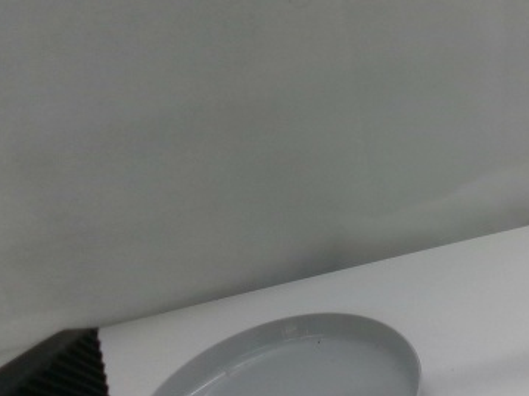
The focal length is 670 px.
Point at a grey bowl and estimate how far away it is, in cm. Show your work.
Position in the image: (280, 386)
Edge pixels: (161, 386), (419, 386)
Size in the image = 419 − 161 = 258 px
Real size ≈ 18.1 cm
Distance = focal length × real size / size in the image = 670 × 18.1 / 258 = 47.0 cm
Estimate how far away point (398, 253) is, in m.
0.646
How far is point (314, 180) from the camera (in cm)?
60.5
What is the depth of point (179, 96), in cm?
56.1
